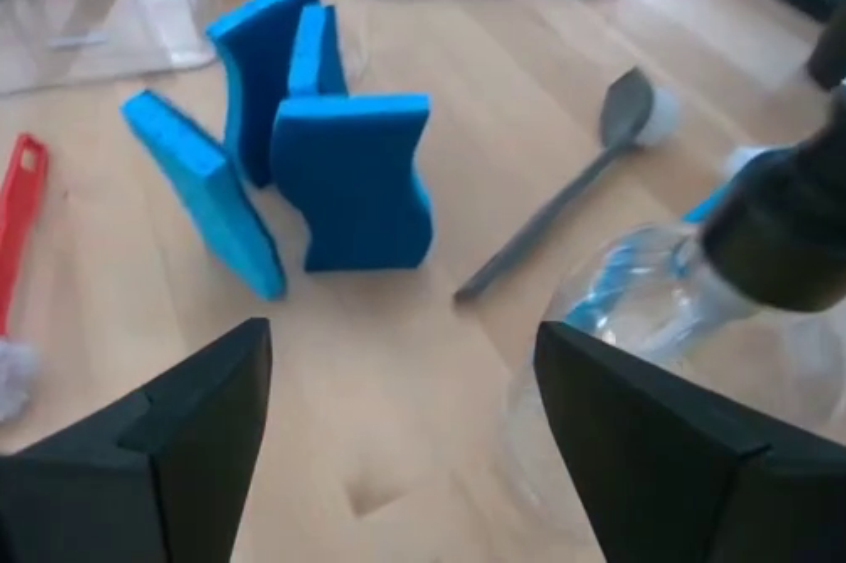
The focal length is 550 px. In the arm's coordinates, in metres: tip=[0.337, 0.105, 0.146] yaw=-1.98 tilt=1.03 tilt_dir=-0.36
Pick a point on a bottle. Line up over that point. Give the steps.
Bottle: pixel (708, 294)
Where the gripper would land: (411, 526)
Offset right in the picture ≈ 0.069 m
Offset up in the picture ≈ 0.017 m
Picture right, in the arm's axes = (cos(yaw), sin(yaw)) = (cos(-1.98), sin(-1.98)) = (-0.398, -0.917)
Picture up, in the arm's axes = (-sin(yaw), cos(yaw)) = (0.917, -0.398)
Move = offset right * picture right + offset up * picture up = 0.069 * (-0.398, -0.917) + 0.017 * (0.917, -0.398) = (-0.012, -0.070) m
Target = tip + move = (0.337, 0.105) + (-0.012, -0.070) = (0.325, 0.035) m
Distance to move = sqrt((-0.012)^2 + (-0.070)^2) = 0.071 m
Lined up before the move (within 0.02 m)? 0.071 >= 0.02, so no
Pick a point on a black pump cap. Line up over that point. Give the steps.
Black pump cap: pixel (799, 234)
Where the gripper would land: (411, 526)
Offset right in the picture ≈ 0.075 m
Offset up in the picture ≈ 0.015 m
Picture right, in the arm's axes = (cos(yaw), sin(yaw)) = (cos(-1.98), sin(-1.98)) = (-0.398, -0.917)
Picture up, in the arm's axes = (-sin(yaw), cos(yaw)) = (0.917, -0.398)
Move = offset right * picture right + offset up * picture up = 0.075 * (-0.398, -0.917) + 0.015 * (0.917, -0.398) = (-0.016, -0.075) m
Target = tip + move = (0.337, 0.105) + (-0.016, -0.075) = (0.321, 0.030) m
Distance to move = sqrt((-0.016)^2 + (-0.075)^2) = 0.077 m
Lined up before the move (within 0.02 m)? 0.077 >= 0.02, so no
